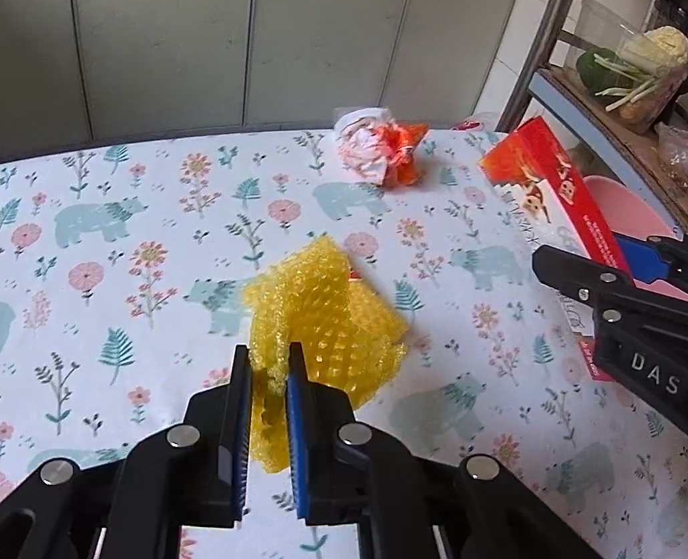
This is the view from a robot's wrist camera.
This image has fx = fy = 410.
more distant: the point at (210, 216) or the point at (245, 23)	the point at (245, 23)
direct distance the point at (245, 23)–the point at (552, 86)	26 inches
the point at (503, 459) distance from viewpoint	8 inches
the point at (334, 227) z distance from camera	11 inches
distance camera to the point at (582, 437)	9 inches
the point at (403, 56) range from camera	40 inches
